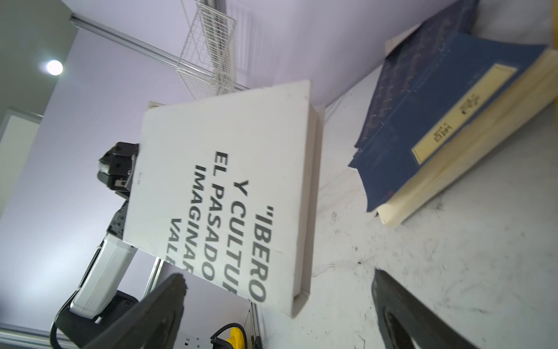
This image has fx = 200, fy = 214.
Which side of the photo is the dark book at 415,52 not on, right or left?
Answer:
Left
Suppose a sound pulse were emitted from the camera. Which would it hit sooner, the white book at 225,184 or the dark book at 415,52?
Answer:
The white book
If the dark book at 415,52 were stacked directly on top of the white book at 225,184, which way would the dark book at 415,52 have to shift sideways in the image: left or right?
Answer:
Left
